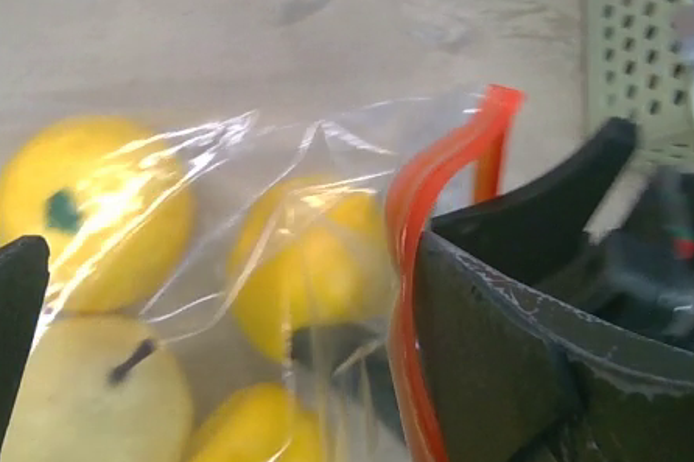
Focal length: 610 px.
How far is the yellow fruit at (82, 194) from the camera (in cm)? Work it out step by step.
Real size ≈ 8.2 cm
Edges: (30, 140), (163, 279)
Apparent size = √((163 − 30)² + (279 − 140)²) = 192 px
Distance from the camera = focal length × real size ÷ apparent size = 610 × 8.2 ÷ 192 = 26.1 cm
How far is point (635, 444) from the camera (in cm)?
6.1
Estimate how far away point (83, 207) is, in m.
0.239
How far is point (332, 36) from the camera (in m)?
0.343
